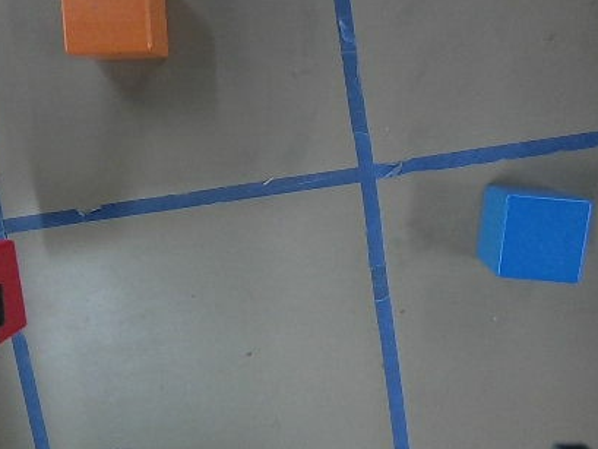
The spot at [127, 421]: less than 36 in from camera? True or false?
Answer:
true
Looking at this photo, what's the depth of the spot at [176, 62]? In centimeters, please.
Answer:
Somewhere near 42.7 cm.
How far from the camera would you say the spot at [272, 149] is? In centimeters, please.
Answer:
Maybe 43.5 cm.
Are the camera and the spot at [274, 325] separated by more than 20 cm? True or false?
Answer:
true
